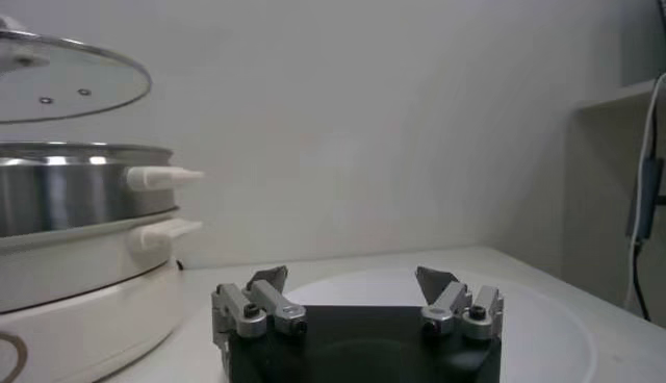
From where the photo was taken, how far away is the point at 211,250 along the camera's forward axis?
69.8 centimetres

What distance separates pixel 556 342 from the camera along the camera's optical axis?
296 mm

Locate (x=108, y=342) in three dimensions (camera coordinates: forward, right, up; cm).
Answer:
(31.4, -21.3, -13.9)

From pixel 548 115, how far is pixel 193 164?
2.469 ft

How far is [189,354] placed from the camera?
365 mm

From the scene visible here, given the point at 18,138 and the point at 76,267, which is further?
the point at 18,138

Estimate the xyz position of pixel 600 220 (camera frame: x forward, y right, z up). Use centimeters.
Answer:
(75.2, 58.8, -6.0)

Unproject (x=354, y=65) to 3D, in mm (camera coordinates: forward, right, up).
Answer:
(686, 35, 258)

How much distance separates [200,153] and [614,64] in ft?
2.908

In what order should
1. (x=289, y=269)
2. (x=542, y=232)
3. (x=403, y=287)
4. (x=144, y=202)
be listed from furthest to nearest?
1. (x=542, y=232)
2. (x=289, y=269)
3. (x=403, y=287)
4. (x=144, y=202)

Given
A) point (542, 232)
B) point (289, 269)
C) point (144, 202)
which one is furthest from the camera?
point (542, 232)

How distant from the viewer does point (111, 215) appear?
0.316m

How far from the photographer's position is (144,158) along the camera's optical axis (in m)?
0.349

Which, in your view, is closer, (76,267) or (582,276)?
(76,267)

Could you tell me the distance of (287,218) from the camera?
0.704 m

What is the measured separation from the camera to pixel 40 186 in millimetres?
274

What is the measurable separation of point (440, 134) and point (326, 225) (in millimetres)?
304

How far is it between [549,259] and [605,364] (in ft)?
1.695

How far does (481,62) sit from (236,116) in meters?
0.513

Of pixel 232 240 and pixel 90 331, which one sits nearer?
pixel 90 331

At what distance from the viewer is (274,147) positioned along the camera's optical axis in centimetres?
69.2

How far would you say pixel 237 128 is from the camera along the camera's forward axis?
27.03 inches

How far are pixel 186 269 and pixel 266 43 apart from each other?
1.584ft
